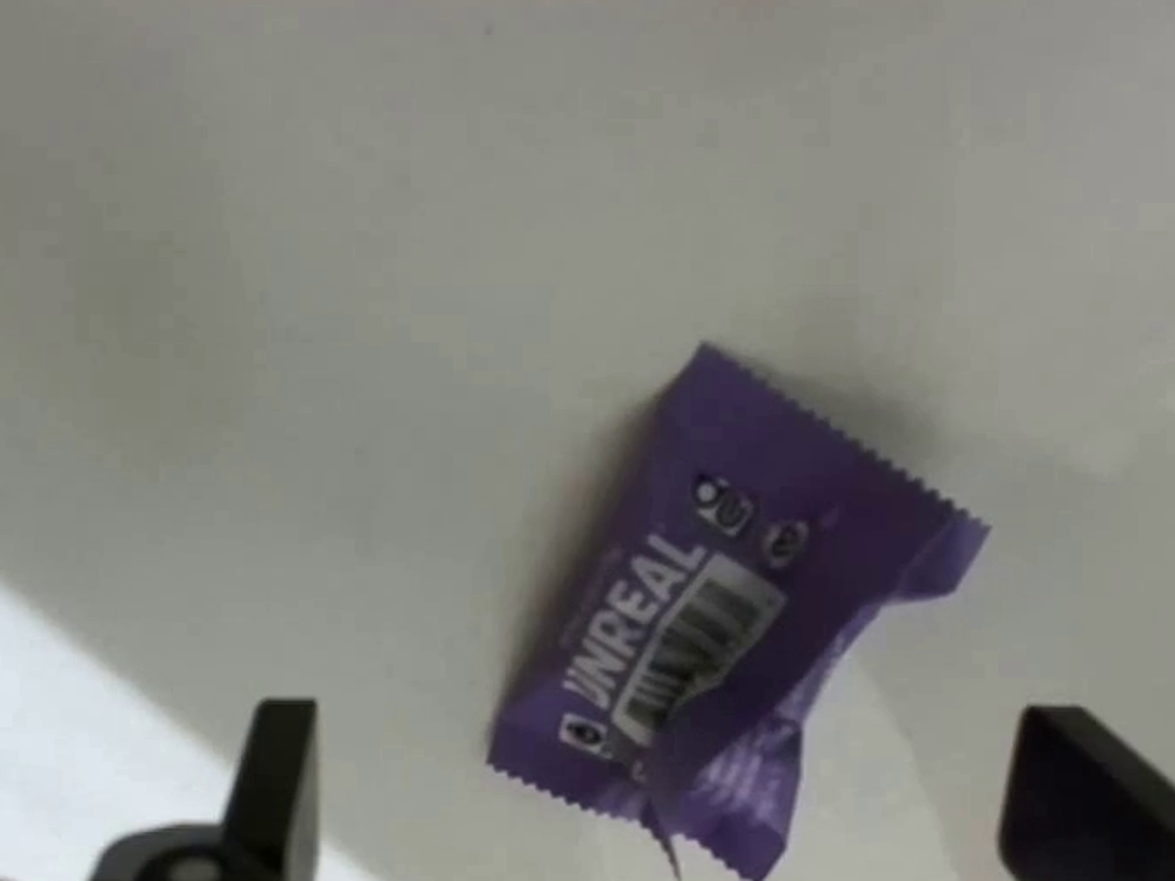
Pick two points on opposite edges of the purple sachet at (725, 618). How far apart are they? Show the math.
True span ≈ 6.8 cm
Opposite edges: (600, 811), (845, 435)
Span in pixels = sqrt((845 - 600)^2 + (811 - 435)^2) = 449 px
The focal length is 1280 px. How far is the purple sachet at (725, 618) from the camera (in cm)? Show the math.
Depth = focal length * true span / span in pixels = 1280 * 6.8 / 449 = 19.4 cm
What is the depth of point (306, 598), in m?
0.199
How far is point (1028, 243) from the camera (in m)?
0.172
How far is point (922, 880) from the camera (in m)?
0.218
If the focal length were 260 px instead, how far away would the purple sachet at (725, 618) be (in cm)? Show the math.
Depth = focal length * true span / span in pixels = 260 * 6.8 / 449 = 3.9 cm
